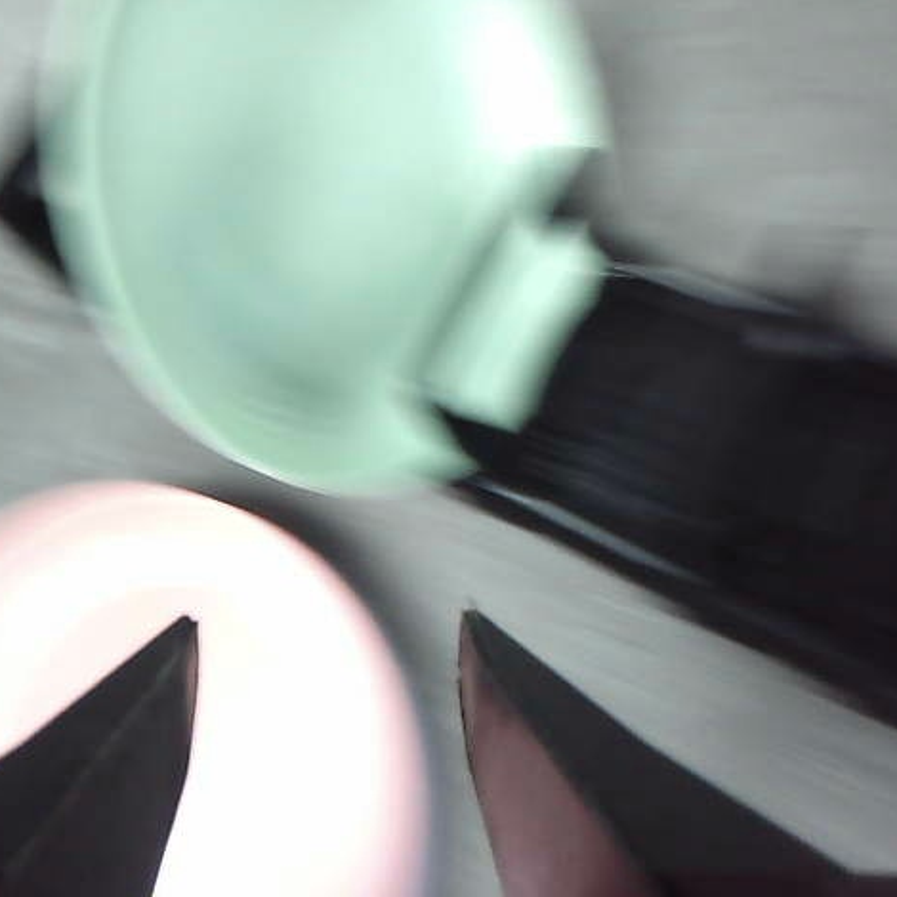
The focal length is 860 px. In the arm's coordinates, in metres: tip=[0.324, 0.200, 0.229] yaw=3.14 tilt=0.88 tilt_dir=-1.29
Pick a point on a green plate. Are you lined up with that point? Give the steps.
Green plate: pixel (285, 163)
Where the gripper would land if lowered vertically: (506, 773)
Gap right in the image: about -0.043 m
Gap up in the image: about 0.183 m
Image right, in the arm's axes = (cos(yaw), sin(yaw)) = (cos(3.14), sin(3.14)) = (-1.000, 0.002)
Image up, in the arm's axes = (-sin(yaw), cos(yaw)) = (-0.002, -1.000)
Move = gap right * image right + gap up * image up = -0.043 * (-1.000, 0.002) + 0.183 * (-0.002, -1.000) = (0.043, -0.183) m
Target = tip + move = (0.324, 0.200) + (0.043, -0.183) = (0.367, 0.017) m
Distance to move = sqrt(0.043^2 + (-0.183)^2) = 0.188 m
Lined up (within 0.02 m)? 0.188 >= 0.02, so no
